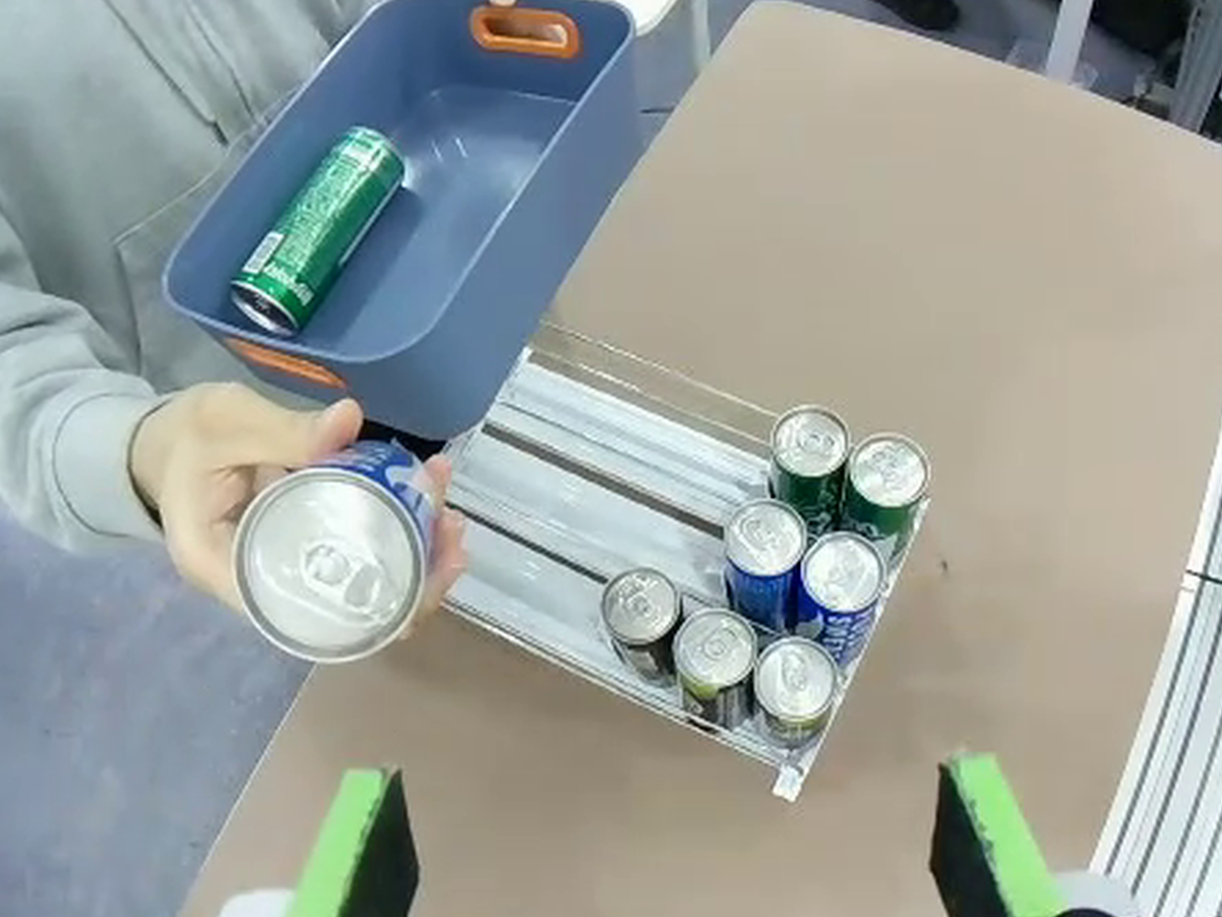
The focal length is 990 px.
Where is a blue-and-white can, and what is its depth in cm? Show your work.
Pixel: (846, 568)
Edge pixels: (798, 588), (876, 606)
Span in pixels = sqrt((876 - 798)^2 + (606 - 588)^2) = 80 px
Actual span ≈ 4.9 cm
Depth = focal length * actual span / span in pixels = 990 * 4.9 / 80 = 60.6 cm
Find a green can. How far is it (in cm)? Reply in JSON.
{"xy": [295, 265], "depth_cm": 54.6}
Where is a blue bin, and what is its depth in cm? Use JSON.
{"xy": [516, 133], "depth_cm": 62.6}
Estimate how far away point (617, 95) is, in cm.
55.6
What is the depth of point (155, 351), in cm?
63.0
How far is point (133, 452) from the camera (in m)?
0.414
